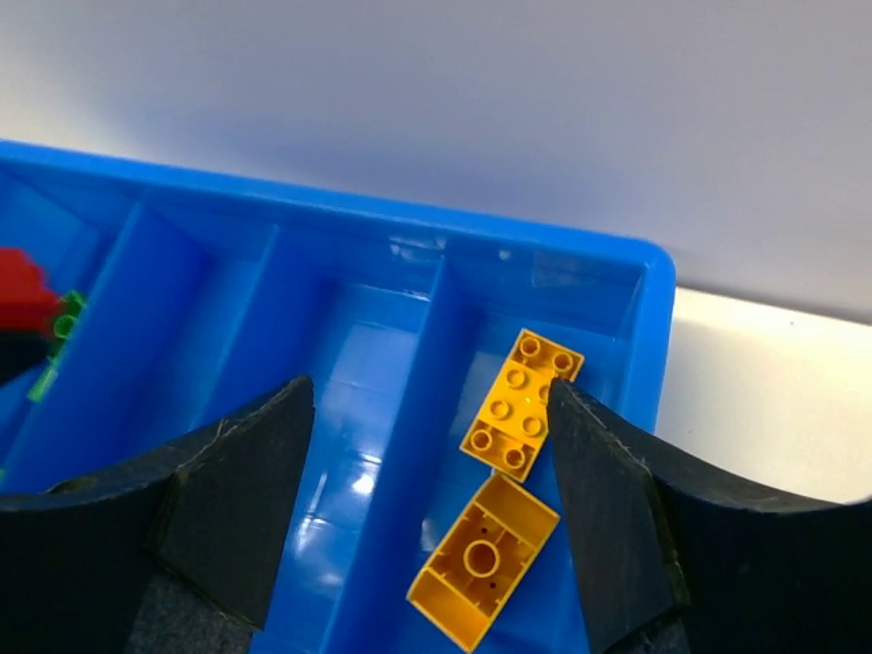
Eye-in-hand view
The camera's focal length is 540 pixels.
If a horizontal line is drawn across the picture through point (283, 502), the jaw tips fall above it.
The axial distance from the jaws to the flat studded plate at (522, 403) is 4.6 centimeters.
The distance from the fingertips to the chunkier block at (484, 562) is 9.4 centimeters.
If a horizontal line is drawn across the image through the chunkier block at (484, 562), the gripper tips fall above it.
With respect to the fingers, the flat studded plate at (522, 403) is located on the right.
